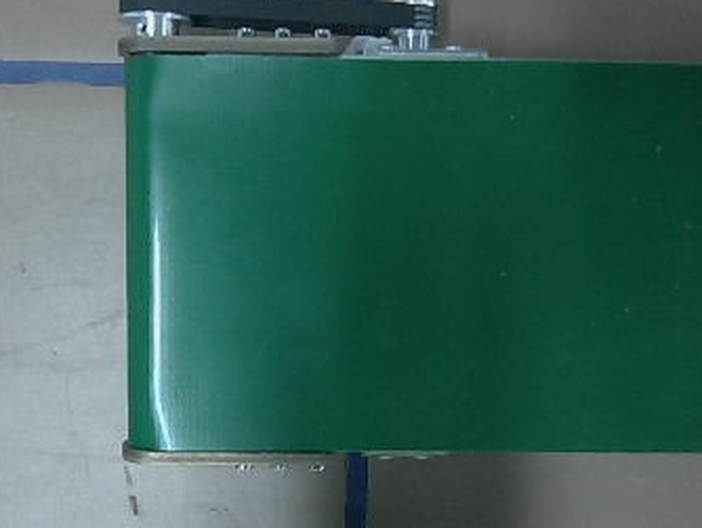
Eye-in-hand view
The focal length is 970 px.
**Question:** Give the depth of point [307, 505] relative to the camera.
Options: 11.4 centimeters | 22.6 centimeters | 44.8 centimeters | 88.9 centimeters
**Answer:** 44.8 centimeters

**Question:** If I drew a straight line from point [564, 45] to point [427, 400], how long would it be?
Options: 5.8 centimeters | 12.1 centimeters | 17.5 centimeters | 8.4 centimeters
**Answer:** 17.5 centimeters

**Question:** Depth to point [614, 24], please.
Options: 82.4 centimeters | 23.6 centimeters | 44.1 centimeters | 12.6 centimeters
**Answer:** 44.1 centimeters

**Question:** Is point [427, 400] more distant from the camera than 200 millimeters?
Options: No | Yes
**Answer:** Yes

